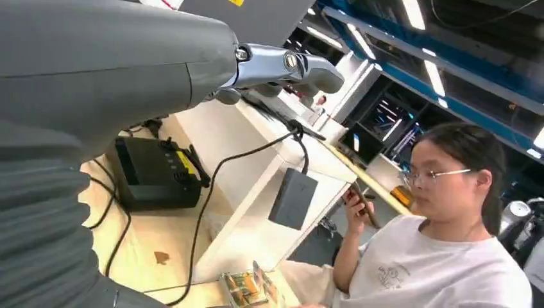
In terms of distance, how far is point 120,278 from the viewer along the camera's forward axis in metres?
0.34
